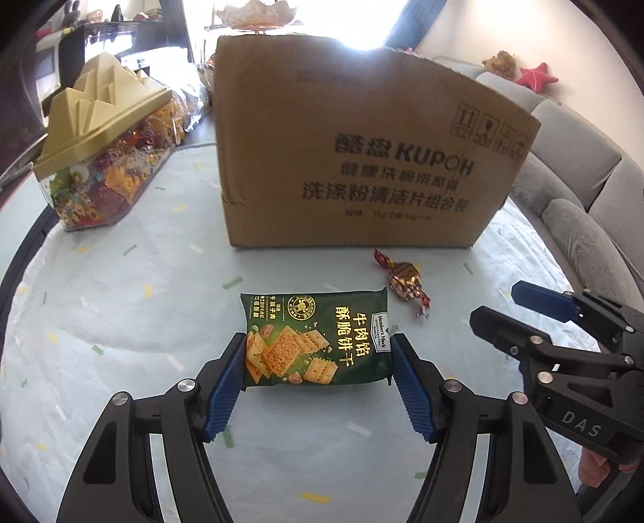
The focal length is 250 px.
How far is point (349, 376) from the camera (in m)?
0.11
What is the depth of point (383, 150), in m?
0.13
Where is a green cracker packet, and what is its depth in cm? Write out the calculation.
Position in the image: (325, 338)
Edge pixels: (246, 340), (388, 335)
Span in pixels = √((388 - 246)² + (340 - 335)²) = 142 px
True span ≈ 6.8 cm
Depth = focal length × true span / span in pixels = 250 × 6.8 / 142 = 12.0 cm
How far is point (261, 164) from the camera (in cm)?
12.9
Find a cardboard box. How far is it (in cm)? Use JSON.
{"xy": [341, 146], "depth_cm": 12.6}
